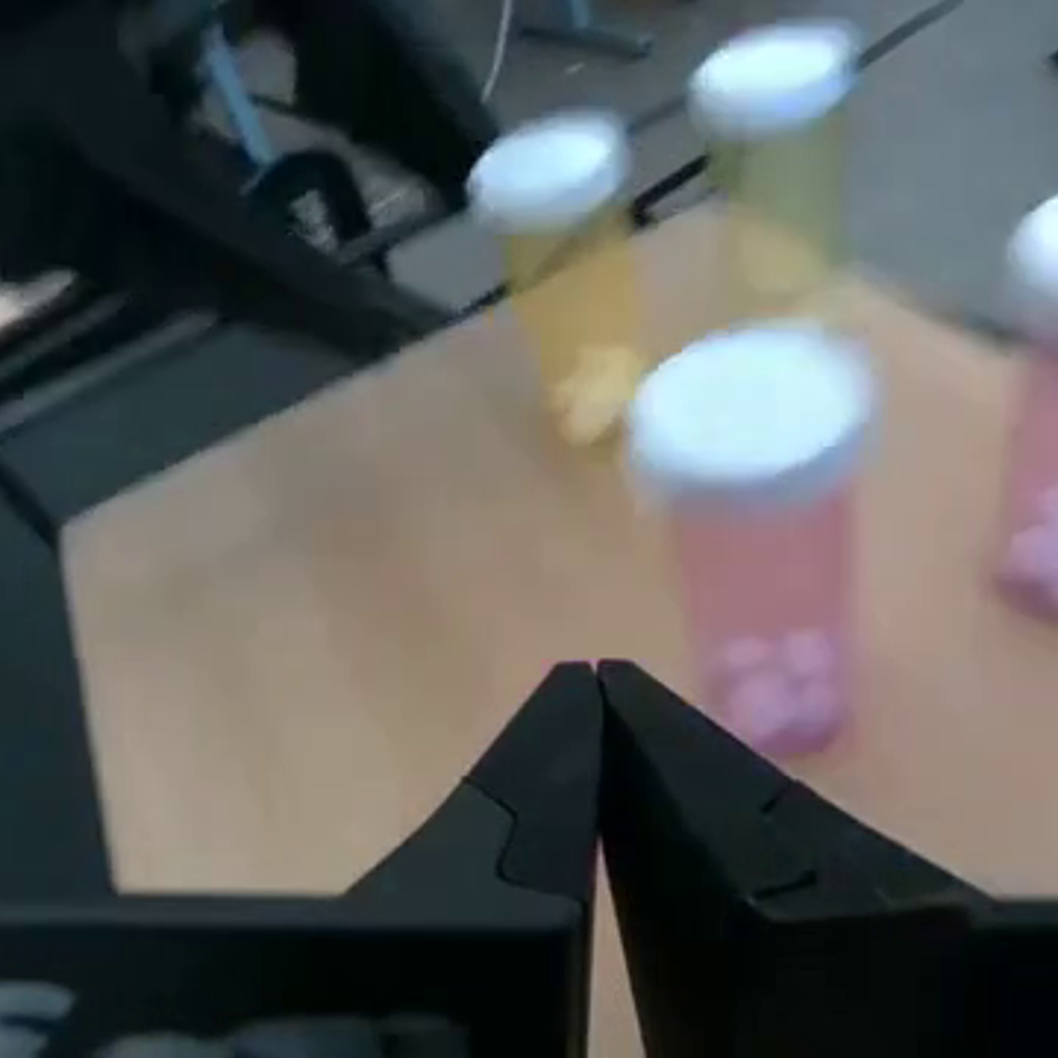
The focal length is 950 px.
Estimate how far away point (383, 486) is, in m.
0.214
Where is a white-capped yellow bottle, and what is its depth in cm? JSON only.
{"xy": [548, 174], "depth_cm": 16.5}
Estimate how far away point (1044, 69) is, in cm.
222.1
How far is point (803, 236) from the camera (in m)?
0.190
